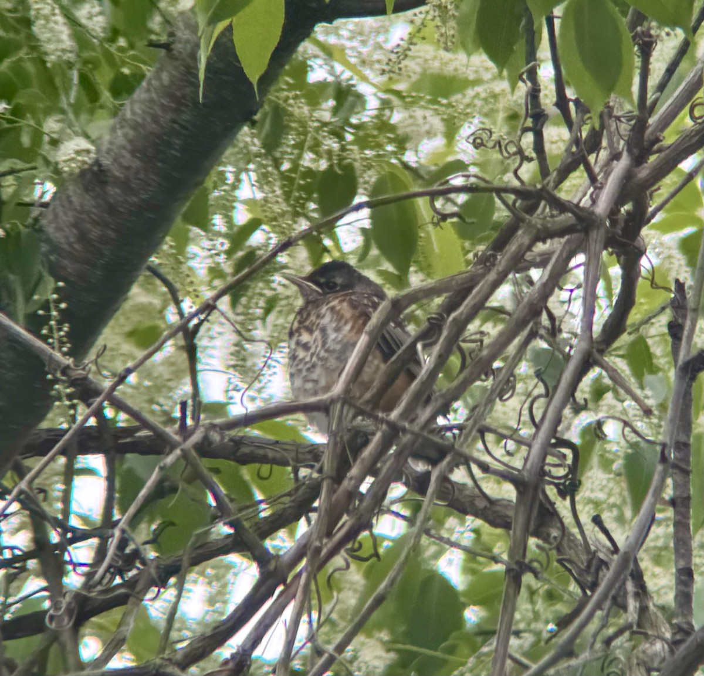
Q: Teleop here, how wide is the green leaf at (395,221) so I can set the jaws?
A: About 3.5 centimetres.
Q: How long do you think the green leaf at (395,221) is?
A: About 8.5 centimetres.
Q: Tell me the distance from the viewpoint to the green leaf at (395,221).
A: About 111.9 centimetres.
